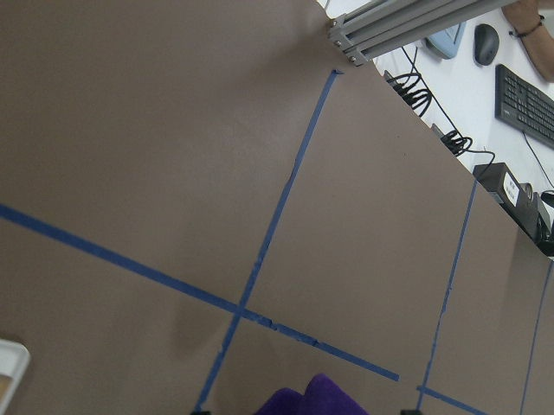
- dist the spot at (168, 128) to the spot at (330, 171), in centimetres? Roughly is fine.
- 23 centimetres
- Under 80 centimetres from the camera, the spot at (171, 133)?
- Yep
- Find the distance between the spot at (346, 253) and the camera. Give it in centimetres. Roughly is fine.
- 55 centimetres
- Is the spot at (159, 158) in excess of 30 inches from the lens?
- Nope
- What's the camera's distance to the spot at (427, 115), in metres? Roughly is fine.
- 0.84 metres
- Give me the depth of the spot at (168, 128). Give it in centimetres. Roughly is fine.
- 40 centimetres
